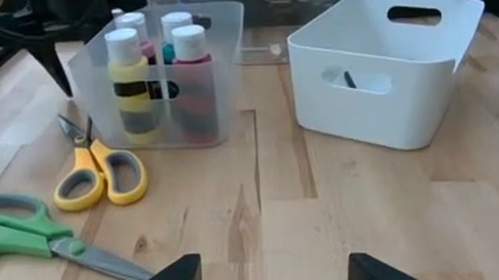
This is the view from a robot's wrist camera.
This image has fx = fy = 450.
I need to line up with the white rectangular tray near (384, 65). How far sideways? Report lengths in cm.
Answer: 10.0 cm to the right
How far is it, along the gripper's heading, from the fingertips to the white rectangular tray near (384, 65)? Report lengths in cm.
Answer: roughly 25.2 cm
